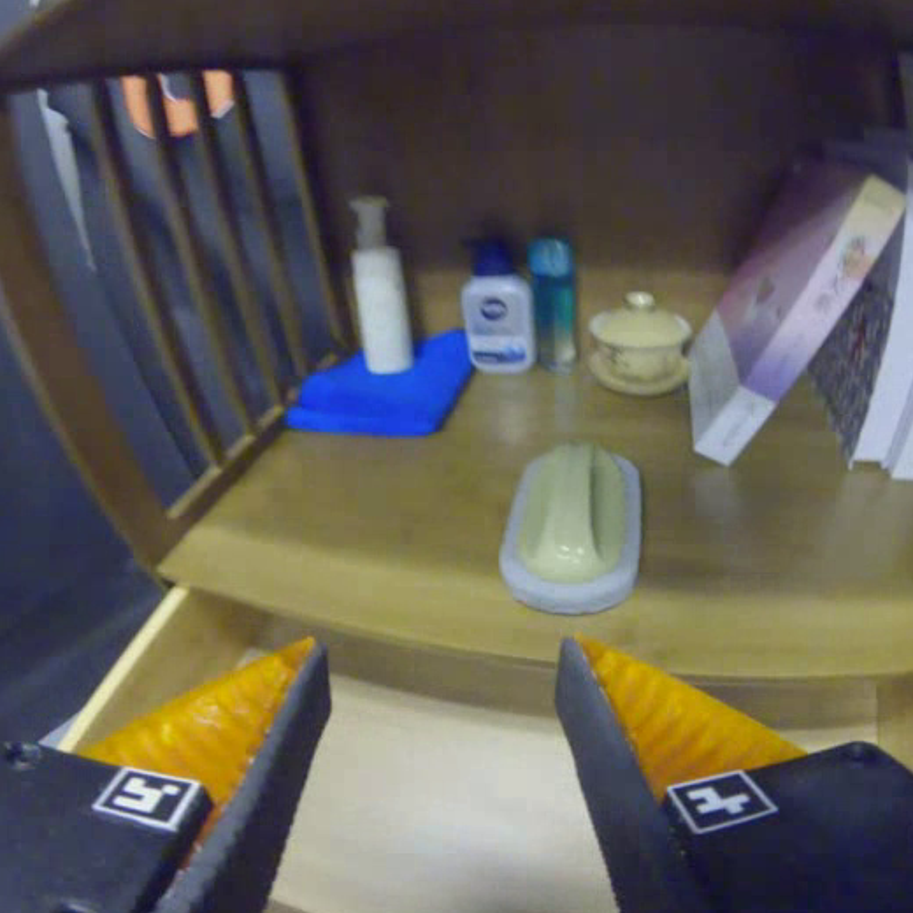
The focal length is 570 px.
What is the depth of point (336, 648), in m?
0.405
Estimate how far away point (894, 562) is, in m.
0.256
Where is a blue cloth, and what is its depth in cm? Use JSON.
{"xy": [360, 402], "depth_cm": 46.2}
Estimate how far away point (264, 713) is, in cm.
10.0
